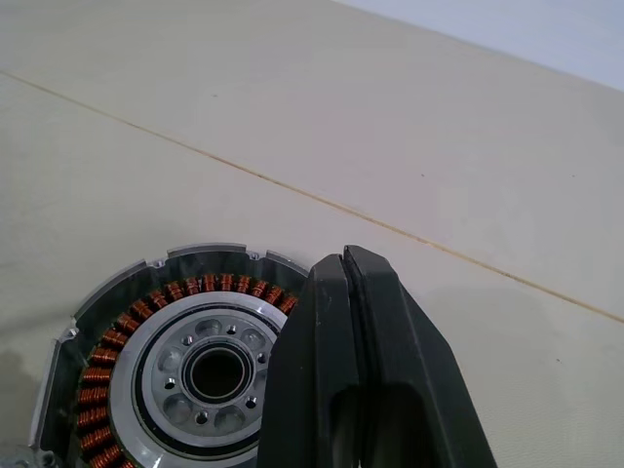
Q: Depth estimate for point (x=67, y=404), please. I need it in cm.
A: 10.1
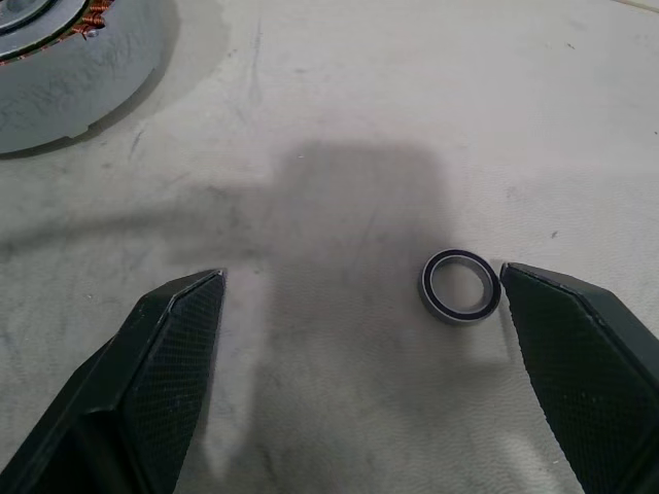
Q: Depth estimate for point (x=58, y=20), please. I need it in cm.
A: 10.5
